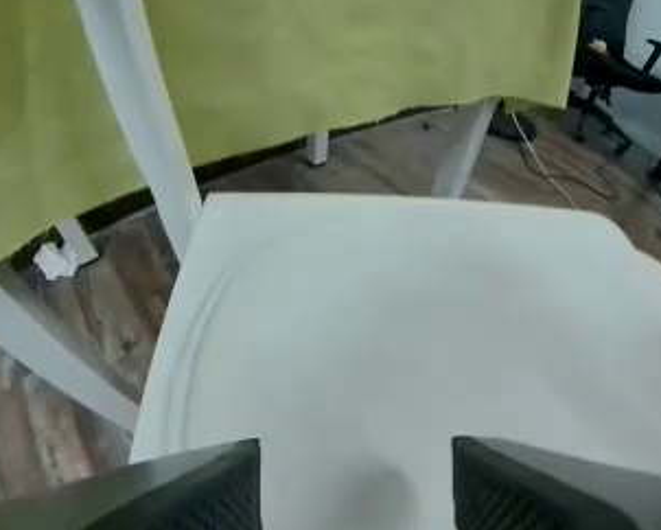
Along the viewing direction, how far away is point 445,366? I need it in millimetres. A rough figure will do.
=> 168
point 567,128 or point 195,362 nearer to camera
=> point 195,362
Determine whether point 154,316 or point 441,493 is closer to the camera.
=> point 441,493
